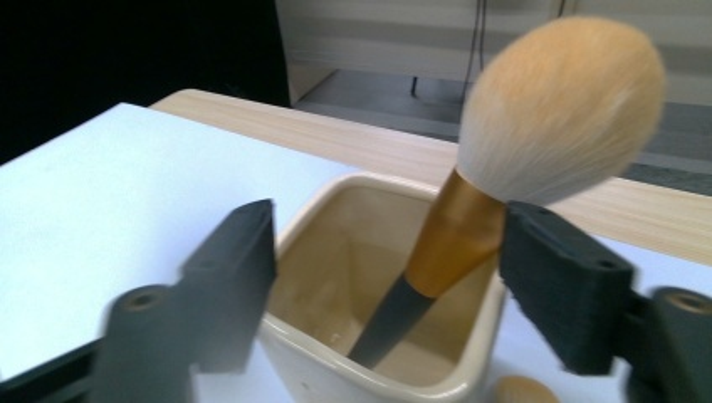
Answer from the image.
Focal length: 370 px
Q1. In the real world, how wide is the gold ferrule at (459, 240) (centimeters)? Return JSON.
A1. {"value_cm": 2.5}

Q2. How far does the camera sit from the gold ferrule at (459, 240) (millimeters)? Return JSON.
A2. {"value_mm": 121}

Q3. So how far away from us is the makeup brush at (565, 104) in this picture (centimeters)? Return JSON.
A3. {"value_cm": 8.9}

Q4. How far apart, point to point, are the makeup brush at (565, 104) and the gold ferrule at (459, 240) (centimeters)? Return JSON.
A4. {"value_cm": 5.2}

